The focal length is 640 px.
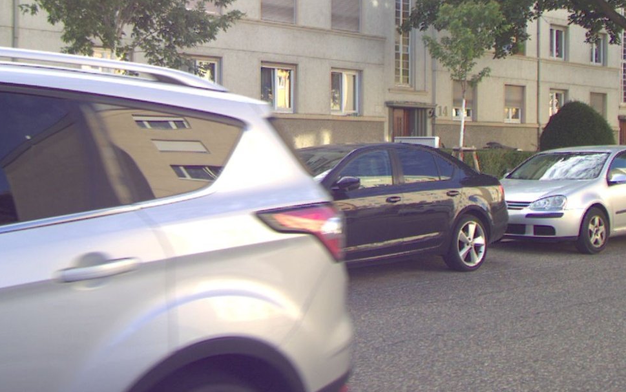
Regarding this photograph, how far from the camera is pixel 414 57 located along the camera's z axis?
2672cm

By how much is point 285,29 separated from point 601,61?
825 inches

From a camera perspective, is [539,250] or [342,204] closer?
[342,204]

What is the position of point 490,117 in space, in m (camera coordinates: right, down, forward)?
(7.77, -3.42, 29.71)

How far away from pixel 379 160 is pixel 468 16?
1398 cm

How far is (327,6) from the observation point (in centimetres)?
2335

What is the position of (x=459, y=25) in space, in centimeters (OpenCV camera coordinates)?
(335, -384, 1524)

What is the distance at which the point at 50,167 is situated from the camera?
1.83 m

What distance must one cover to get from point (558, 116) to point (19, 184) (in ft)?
82.3

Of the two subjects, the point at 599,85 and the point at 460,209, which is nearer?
the point at 460,209

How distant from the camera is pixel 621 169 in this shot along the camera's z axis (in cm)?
977

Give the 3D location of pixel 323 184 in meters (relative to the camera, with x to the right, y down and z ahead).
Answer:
(0.03, -0.04, 2.44)

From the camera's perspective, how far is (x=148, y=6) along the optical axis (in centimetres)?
1129

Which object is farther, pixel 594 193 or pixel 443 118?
pixel 443 118

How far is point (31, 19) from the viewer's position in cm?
1628

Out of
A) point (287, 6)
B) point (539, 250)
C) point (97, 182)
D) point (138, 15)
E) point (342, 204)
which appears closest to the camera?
point (97, 182)

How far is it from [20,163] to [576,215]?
862cm

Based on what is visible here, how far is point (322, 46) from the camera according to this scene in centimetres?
2308

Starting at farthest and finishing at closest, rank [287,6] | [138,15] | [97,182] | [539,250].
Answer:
[287,6] > [138,15] > [539,250] > [97,182]

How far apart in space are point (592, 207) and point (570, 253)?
1030 mm

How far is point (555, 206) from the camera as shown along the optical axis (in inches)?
358

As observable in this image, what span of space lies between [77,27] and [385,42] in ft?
57.6

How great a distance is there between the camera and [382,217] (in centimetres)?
253
